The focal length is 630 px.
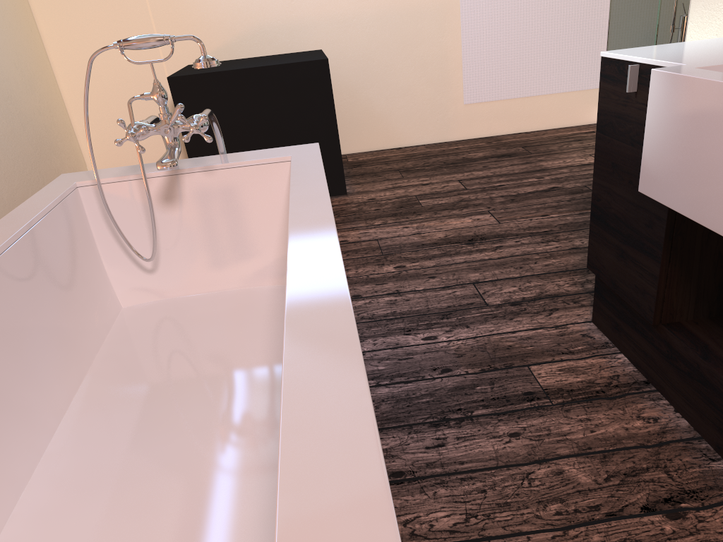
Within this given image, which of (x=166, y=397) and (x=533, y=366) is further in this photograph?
(x=533, y=366)

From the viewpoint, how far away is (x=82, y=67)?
4.32 metres

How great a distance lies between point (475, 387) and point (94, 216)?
4.02 ft

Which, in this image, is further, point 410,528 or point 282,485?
point 410,528

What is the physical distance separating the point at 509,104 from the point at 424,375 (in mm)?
3409

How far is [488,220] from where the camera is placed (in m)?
3.10

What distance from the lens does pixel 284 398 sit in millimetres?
701

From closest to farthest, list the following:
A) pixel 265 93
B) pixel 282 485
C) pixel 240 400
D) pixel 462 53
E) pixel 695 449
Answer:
pixel 282 485 → pixel 240 400 → pixel 695 449 → pixel 265 93 → pixel 462 53

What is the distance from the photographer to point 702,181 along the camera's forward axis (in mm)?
1202

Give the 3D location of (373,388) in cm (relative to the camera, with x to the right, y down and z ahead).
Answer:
(4, 28, 188)

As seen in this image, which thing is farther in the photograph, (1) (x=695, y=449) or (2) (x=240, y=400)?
(1) (x=695, y=449)

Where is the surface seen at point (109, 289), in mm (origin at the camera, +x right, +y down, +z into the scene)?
(-746, -19, 1854)

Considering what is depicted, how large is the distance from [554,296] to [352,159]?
8.56ft

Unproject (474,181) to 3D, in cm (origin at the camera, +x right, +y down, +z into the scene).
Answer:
(68, -69, 376)

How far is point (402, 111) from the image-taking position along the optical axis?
4.67m

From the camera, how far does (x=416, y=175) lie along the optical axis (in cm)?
401

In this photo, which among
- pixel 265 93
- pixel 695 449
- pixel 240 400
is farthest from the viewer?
pixel 265 93

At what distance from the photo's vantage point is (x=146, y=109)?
4483mm

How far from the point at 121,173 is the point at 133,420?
2.76ft

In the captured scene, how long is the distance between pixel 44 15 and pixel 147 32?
664 mm

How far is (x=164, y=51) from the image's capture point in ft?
14.2

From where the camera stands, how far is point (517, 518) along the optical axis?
138cm

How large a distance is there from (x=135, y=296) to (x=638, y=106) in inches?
58.4
